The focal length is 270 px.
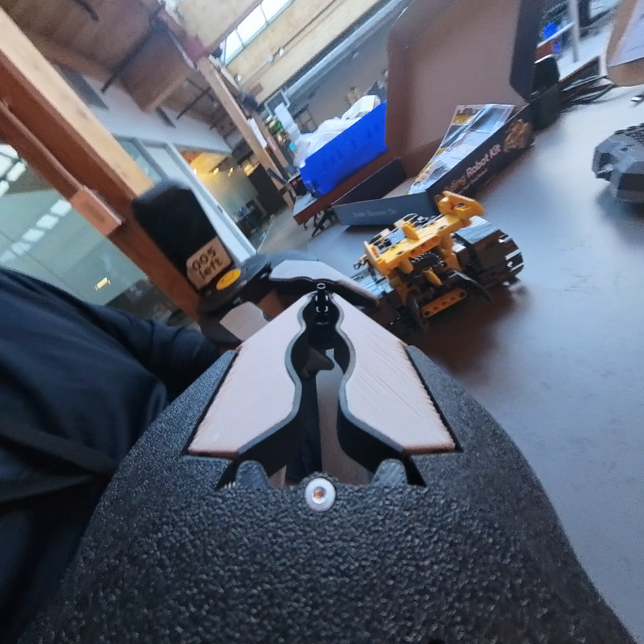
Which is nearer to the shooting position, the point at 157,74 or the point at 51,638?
the point at 51,638

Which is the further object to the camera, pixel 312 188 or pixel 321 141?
pixel 312 188

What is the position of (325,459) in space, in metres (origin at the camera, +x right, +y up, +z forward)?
(0.003, -0.114, 0.225)

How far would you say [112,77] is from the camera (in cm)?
364.9

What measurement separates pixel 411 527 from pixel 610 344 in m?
0.207

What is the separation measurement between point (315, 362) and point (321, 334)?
1.5cm

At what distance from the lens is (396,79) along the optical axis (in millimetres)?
630

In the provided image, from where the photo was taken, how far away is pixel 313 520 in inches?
1.91

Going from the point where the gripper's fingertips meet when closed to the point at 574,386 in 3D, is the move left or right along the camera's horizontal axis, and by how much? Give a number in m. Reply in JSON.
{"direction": "right", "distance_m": 0.153}

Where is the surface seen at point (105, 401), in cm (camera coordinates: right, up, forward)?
(-19.9, -7.4, 24.9)

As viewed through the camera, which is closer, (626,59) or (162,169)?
(626,59)

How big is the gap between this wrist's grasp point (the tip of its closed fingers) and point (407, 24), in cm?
76.6

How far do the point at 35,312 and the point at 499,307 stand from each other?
435 millimetres

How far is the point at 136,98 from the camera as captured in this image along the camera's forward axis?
14.097 ft

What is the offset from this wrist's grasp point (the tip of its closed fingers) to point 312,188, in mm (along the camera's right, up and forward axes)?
(-30, 403, 691)

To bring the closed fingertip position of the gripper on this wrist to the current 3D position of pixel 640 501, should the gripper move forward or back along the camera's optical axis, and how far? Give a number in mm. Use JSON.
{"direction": "back", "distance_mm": 34}

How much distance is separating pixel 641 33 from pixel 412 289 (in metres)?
0.348

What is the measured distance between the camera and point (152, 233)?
0.628 feet

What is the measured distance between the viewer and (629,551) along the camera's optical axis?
111 millimetres

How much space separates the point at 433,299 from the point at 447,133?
0.503 m

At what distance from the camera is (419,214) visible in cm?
42.8

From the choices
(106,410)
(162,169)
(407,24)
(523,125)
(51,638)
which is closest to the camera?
(51,638)

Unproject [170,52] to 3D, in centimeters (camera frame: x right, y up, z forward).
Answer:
(-227.4, 404.2, 405.7)

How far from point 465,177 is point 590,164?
0.136 metres

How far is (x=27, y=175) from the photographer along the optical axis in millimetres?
2341

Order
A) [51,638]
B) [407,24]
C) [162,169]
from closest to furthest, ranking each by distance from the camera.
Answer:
1. [51,638]
2. [407,24]
3. [162,169]

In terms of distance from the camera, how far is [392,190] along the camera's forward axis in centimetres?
70.1
